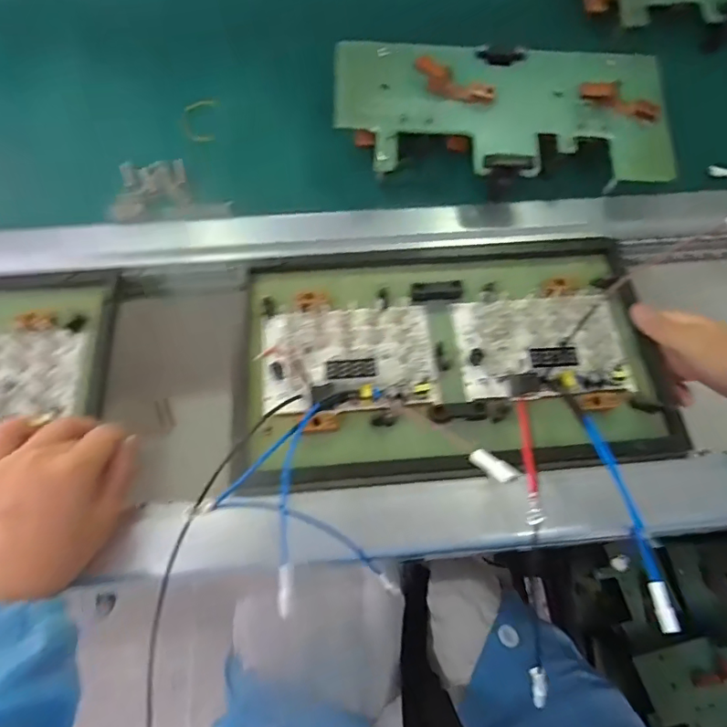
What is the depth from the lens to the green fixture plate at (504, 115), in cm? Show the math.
Edges: (332, 108), (668, 125)
Physical span across the view ≈ 30.3 cm
Span in the image = √((668 − 332)² + (125 − 108)²) = 336 px
Focal length ≈ 510 px
Depth = focal length × physical span / span in the image = 510 × 30.3 / 336 = 46.0 cm
